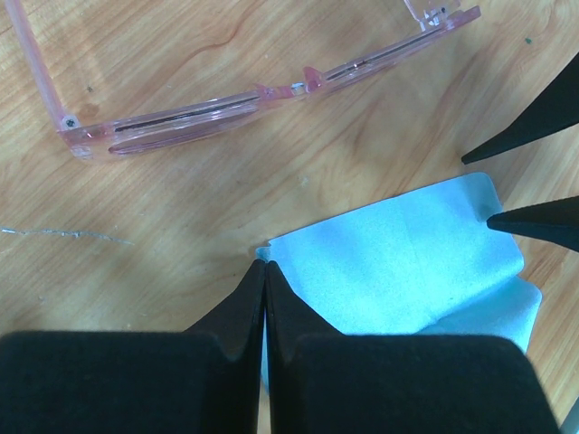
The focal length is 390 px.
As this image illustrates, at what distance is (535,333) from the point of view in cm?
20.3

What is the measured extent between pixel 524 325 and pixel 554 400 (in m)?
0.056

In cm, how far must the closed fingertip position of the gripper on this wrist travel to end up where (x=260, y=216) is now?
2.1

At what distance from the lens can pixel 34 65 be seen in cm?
12.8

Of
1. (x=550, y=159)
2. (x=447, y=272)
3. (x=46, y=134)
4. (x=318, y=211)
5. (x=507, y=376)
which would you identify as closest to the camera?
(x=507, y=376)

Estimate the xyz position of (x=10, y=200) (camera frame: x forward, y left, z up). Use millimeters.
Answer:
(124, 93, 6)

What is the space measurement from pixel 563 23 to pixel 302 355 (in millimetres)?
262

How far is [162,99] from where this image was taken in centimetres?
14.3

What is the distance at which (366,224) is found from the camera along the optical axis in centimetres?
17.1

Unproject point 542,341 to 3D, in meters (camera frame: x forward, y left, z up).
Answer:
(0.205, -0.129, -0.063)

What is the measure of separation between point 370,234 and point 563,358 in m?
0.132

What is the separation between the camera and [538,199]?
8.17 inches

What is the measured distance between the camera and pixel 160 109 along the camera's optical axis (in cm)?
14.2

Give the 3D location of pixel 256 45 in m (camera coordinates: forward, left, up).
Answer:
(0.156, 0.013, 0.069)

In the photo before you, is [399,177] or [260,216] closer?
[260,216]

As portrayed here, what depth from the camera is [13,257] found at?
4.86 inches

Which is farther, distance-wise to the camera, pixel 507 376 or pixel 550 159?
pixel 550 159

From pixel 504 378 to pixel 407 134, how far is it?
0.160 metres

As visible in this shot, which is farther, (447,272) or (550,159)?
(550,159)

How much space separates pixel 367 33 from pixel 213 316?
0.472ft

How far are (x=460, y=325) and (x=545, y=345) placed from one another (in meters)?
0.062

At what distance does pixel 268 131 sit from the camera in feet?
0.515

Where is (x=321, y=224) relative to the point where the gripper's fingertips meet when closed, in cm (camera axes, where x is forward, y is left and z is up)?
(1.5, -2.3, 1.7)

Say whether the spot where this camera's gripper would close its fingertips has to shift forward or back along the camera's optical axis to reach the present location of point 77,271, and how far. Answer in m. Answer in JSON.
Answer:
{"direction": "back", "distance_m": 0.019}

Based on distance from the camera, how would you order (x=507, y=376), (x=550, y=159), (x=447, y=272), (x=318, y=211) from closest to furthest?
(x=507, y=376)
(x=318, y=211)
(x=447, y=272)
(x=550, y=159)

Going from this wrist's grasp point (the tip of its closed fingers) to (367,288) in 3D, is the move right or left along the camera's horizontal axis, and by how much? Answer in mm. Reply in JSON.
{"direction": "right", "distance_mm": 44}

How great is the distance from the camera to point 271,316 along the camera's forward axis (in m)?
0.091
